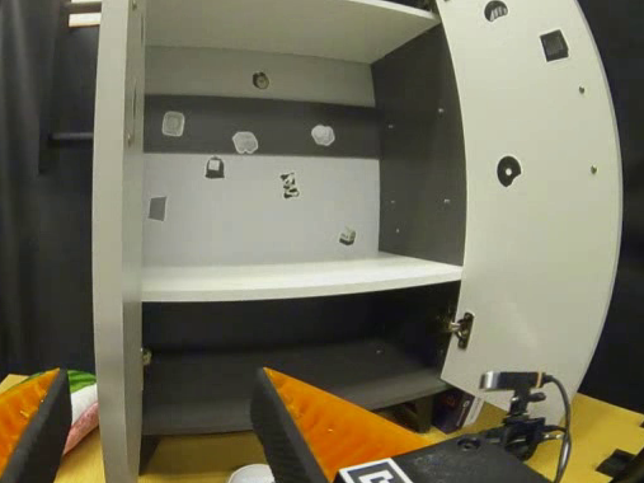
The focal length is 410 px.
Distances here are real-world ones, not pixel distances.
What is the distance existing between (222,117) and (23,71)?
539mm

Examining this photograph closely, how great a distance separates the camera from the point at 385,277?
0.537 meters

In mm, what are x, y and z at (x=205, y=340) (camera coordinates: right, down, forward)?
(-197, 204, 690)

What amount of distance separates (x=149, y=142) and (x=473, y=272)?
1.824 feet

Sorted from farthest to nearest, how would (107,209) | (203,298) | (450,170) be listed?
1. (450,170)
2. (203,298)
3. (107,209)

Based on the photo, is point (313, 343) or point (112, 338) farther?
point (313, 343)

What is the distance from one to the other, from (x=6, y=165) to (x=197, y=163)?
17.96 inches

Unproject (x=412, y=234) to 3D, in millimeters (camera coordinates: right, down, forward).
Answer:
(161, -10, 705)

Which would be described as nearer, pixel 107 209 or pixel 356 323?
pixel 107 209

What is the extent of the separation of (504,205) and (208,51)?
0.556 meters

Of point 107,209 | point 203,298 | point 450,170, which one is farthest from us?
point 450,170

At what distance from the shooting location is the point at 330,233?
770 mm

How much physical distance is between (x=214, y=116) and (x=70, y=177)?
368 mm

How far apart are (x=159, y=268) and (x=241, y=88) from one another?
0.381 m

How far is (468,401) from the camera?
1.886ft

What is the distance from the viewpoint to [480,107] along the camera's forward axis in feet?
1.708

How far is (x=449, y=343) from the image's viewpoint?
595 millimetres

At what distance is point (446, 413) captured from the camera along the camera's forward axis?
2.003ft

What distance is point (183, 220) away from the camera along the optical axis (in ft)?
2.121

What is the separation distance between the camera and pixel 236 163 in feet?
2.202

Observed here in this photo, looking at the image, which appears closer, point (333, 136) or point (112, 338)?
point (112, 338)

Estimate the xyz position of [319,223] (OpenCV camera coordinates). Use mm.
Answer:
(-4, -38, 757)

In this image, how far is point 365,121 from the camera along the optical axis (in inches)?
30.39
